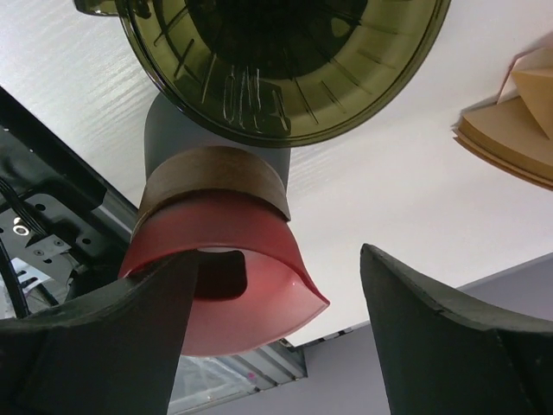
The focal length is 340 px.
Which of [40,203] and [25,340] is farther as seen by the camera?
[40,203]

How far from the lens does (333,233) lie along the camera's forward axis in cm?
29.5

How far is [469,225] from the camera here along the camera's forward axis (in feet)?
1.014

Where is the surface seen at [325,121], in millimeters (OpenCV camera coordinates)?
(18, -36, 137)

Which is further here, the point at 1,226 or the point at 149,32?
the point at 1,226

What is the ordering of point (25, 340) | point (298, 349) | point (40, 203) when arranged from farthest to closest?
point (298, 349) → point (40, 203) → point (25, 340)

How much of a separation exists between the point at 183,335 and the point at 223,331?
31 mm

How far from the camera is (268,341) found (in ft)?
0.483

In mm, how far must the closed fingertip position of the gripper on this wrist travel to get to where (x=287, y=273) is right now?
14

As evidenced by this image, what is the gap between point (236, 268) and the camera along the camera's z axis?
0.171 meters

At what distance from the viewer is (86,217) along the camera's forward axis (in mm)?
253

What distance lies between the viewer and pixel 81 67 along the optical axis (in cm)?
18.4

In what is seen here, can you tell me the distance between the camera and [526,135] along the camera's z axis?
0.672 ft

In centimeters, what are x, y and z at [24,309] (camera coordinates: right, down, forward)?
(-18.7, 7.2, 24.4)

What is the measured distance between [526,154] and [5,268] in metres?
0.355

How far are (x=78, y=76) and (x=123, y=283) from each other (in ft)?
0.487

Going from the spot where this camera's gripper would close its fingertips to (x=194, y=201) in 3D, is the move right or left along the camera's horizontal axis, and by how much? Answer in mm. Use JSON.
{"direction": "left", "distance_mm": 30}

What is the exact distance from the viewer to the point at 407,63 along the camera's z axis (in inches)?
4.82

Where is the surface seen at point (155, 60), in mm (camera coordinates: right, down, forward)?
(-43, -51, 115)

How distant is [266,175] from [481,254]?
11.55 inches

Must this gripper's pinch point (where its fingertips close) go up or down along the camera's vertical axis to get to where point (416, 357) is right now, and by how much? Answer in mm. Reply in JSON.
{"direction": "down", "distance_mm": 20}

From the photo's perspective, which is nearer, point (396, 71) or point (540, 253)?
point (396, 71)

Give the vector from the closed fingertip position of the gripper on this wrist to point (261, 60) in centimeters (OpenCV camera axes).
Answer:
(-0.8, -8.5, 0.5)

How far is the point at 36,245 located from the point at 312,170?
0.732ft

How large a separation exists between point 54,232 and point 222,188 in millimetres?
202

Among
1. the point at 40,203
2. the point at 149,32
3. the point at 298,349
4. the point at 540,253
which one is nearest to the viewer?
the point at 149,32

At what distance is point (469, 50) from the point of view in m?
0.201
